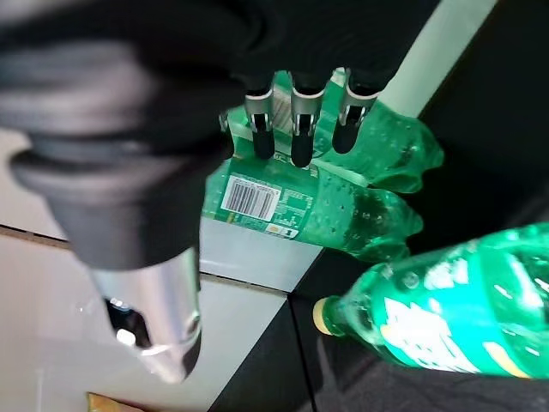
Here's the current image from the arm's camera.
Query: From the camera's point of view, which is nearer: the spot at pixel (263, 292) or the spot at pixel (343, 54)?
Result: spot at pixel (343, 54)
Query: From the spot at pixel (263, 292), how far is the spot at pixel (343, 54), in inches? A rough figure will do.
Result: 14
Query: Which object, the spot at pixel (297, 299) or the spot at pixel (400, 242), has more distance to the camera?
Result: spot at pixel (297, 299)
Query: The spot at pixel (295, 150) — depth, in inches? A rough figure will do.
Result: 7
